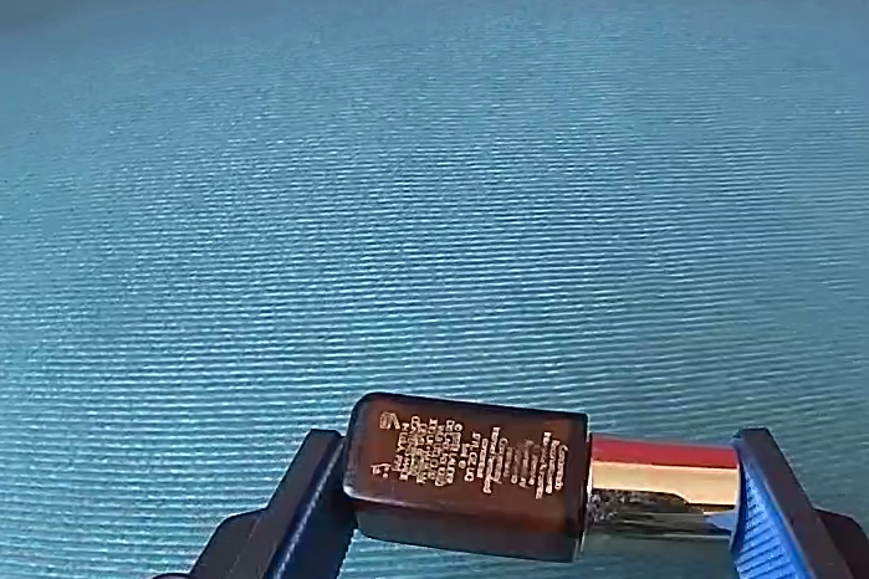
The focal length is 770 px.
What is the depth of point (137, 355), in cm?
17.6
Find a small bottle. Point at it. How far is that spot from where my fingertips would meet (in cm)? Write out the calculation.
Where the fingertips would meet: at (530, 448), depth ~ 13.1 cm
Small bottle: at (451, 475), depth ~ 10.5 cm
Forward = object depth - fingertip depth = 10.5 - 13.1 = -2.6 cm
Right of the fingertips ~ -1.1 cm
Down from the fingertips ~ -0.3 cm
Distance = sqrt(forward**2 + right**2 + down**2) = sqrt((-2.6)**2 + (-1.1)**2 + (-0.3)**2) = 2.8 cm
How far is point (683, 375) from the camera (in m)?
0.19
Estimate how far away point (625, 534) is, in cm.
10.4
